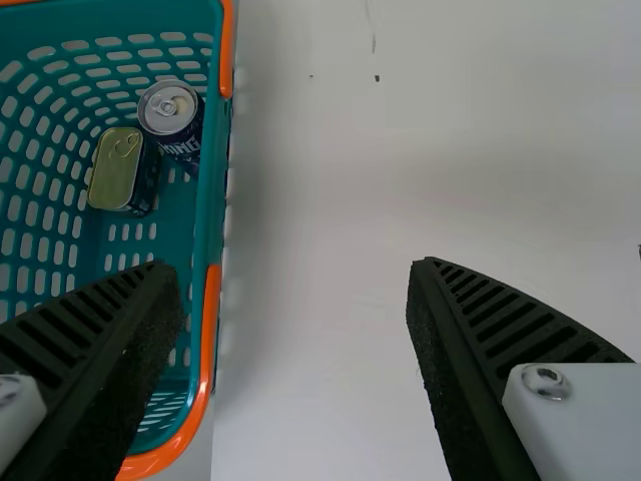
<question>Which of these two is further from the camera: the flat tin, the basket?</question>
<answer>flat tin</answer>
<question>Kindly provide the distance between the can located at (169, 107) and the basket located at (209, 179). (Unit: centimetres) Just the number.</question>
<answer>12.0</answer>
<question>Tell me the actual length of the flat tin. (Unit: centimetres) Just the number.</question>
<answer>10.2</answer>
